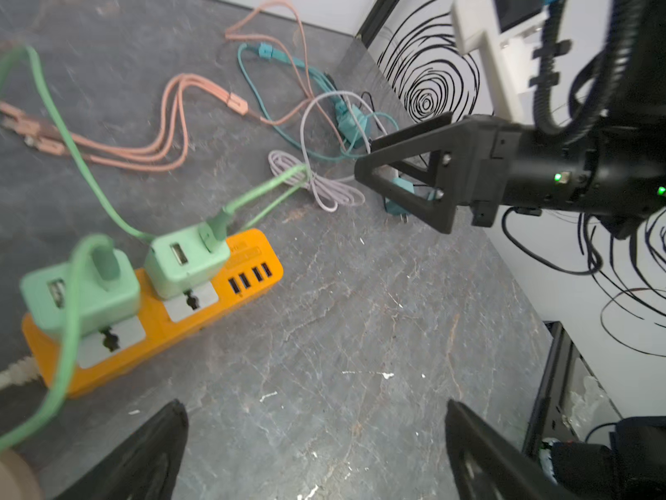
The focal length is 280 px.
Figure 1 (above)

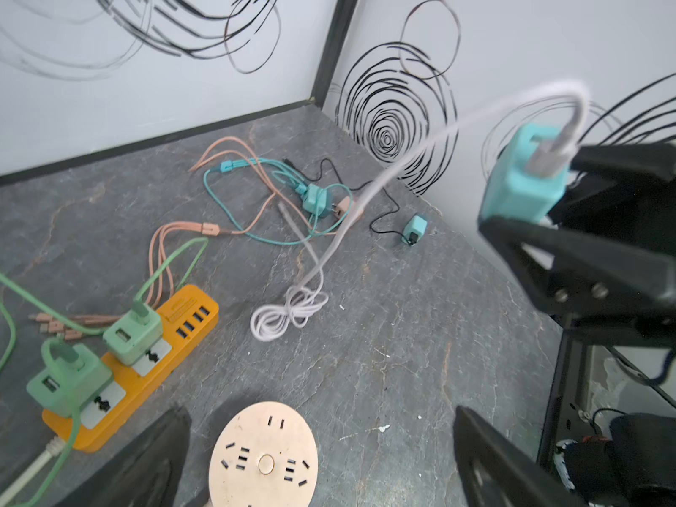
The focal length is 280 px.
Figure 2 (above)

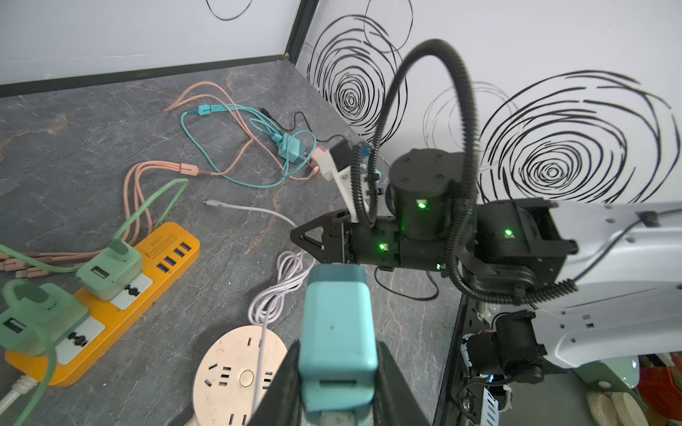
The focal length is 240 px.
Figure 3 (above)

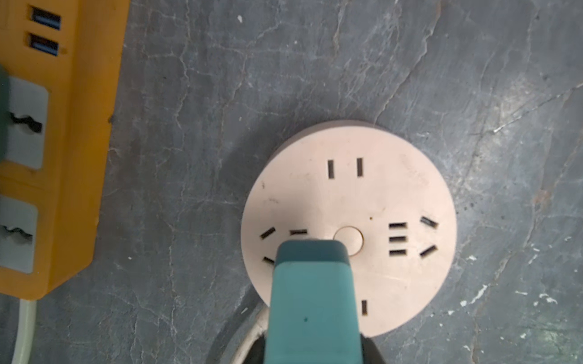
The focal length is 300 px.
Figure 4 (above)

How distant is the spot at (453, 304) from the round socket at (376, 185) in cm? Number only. 9.9
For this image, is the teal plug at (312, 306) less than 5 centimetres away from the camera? no
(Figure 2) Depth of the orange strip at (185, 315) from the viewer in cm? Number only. 29.6
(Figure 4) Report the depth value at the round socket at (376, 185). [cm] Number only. 13.0
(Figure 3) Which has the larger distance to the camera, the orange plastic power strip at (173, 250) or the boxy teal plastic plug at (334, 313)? orange plastic power strip
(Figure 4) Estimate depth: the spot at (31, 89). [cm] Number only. 13.1
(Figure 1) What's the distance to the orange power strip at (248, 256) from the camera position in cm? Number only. 22.7
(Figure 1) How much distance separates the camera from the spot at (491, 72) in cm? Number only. 19.7
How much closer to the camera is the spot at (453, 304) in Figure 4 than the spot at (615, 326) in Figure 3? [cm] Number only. 11.3
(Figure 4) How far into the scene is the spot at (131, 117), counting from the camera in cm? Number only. 16.1
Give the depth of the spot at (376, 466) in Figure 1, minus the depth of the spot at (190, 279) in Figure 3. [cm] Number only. -5.0
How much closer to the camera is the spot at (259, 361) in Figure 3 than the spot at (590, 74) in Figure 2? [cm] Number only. 18.4
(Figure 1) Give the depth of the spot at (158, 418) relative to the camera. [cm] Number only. 7.7
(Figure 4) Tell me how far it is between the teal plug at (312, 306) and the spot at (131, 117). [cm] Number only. 13.2
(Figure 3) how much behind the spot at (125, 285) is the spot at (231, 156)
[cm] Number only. 18.1
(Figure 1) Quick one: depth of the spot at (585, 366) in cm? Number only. 57.7
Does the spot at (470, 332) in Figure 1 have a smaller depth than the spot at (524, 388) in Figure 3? yes
